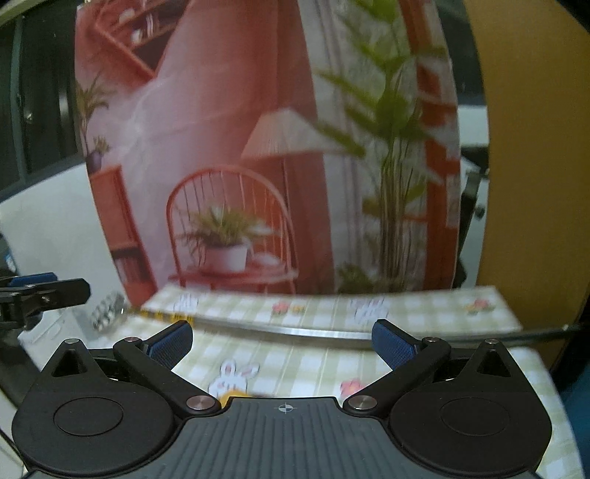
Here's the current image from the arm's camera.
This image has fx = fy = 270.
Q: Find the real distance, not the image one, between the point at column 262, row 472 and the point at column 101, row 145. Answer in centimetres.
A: 105.1
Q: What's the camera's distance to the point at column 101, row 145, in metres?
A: 0.755
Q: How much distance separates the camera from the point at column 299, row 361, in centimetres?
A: 46.2
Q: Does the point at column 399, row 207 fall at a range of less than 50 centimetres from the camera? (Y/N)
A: N
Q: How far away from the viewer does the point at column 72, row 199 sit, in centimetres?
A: 109.3
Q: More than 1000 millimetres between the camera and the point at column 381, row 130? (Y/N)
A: N
